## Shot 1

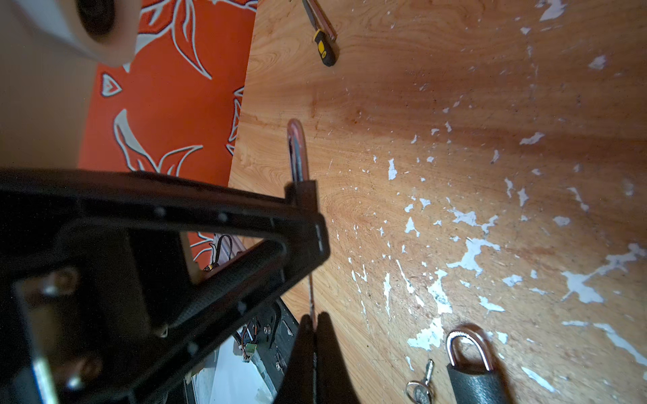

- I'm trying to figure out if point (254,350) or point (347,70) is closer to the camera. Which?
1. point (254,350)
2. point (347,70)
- 2. point (347,70)
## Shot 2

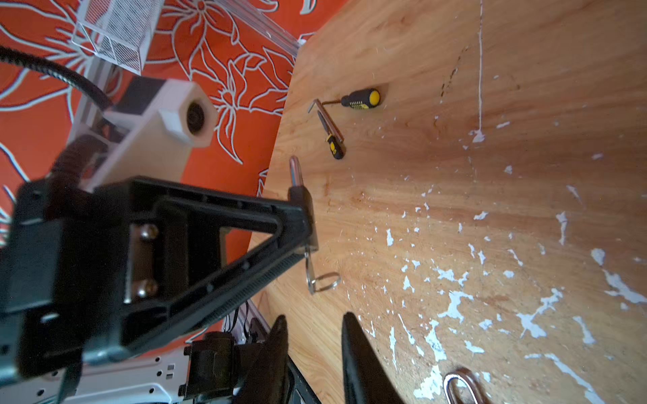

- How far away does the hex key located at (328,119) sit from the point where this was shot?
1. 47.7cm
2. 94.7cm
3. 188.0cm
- 1. 47.7cm
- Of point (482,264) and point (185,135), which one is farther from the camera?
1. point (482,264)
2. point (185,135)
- 1. point (482,264)
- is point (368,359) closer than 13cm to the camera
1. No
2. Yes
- 2. Yes
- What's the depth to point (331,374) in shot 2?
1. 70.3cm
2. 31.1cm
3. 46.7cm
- 2. 31.1cm
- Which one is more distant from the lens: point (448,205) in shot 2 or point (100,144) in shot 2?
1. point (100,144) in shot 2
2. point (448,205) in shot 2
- 2. point (448,205) in shot 2
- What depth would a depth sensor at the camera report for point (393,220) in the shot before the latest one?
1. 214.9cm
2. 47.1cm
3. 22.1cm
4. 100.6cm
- 3. 22.1cm
